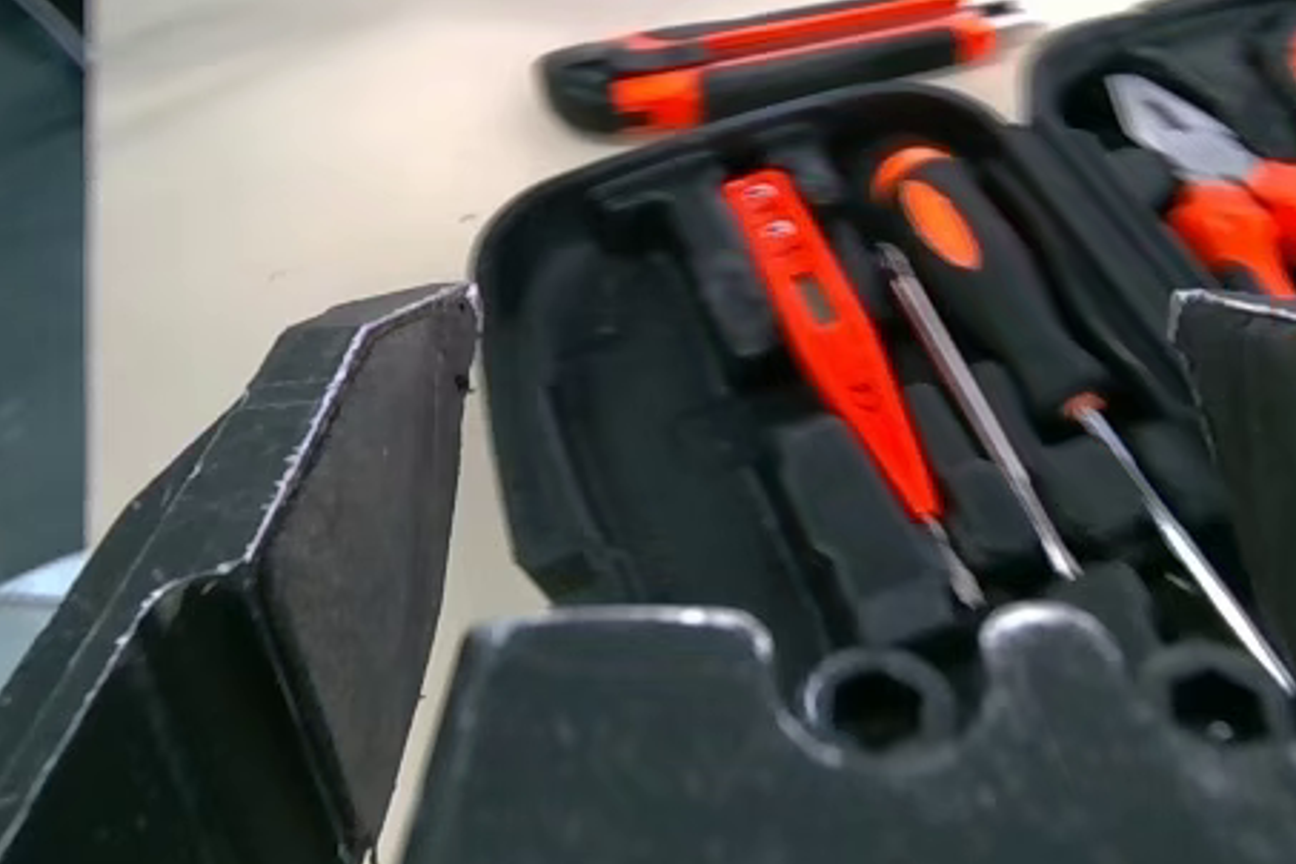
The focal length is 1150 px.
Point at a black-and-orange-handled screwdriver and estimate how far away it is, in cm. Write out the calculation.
Pixel: (682, 78)
Edge pixels: (551, 98), (1023, 24)
Size in the image = sqrt((1023 - 551)^2 + (98 - 24)^2) = 478 px
Real size: about 15.0 cm
Depth = focal length * real size / size in the image = 1150 * 15.0 / 478 = 36.1 cm
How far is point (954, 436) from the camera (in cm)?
24.0
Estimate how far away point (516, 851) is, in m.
0.041
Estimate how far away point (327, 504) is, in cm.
6.6
